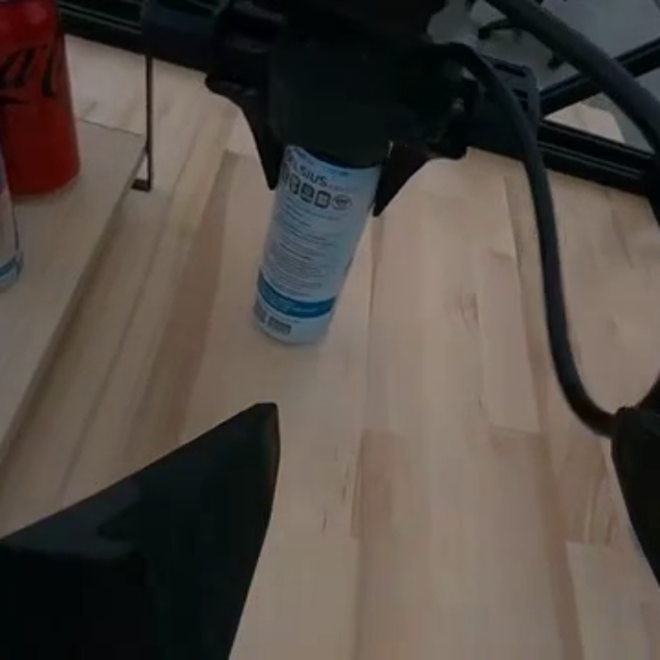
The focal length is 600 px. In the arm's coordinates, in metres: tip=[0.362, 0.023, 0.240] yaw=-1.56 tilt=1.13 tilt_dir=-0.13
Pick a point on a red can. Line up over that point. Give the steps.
Red can: pixel (11, 83)
Spot straight below the gripper: below the image
Gap right in the image ≈ -0.198 m
Gap up in the image ≈ 0.245 m
Image right, in the arm's axes = (cos(yaw), sin(yaw)) = (cos(-1.56), sin(-1.56)) = (0.011, -1.000)
Image up, in the arm's axes = (-sin(yaw), cos(yaw)) = (1.000, 0.011)
Move = gap right × image right + gap up × image up = -0.198 × (0.011, -1.000) + 0.245 × (1.000, 0.011) = (0.243, 0.201) m
Target = tip + move = (0.362, 0.023) + (0.243, 0.201) = (0.605, 0.224) m
Distance to move = √(0.243² + 0.201²) = 0.315 m
Already lined up (within 0.02 m)? 0.315 ≥ 0.02, so no
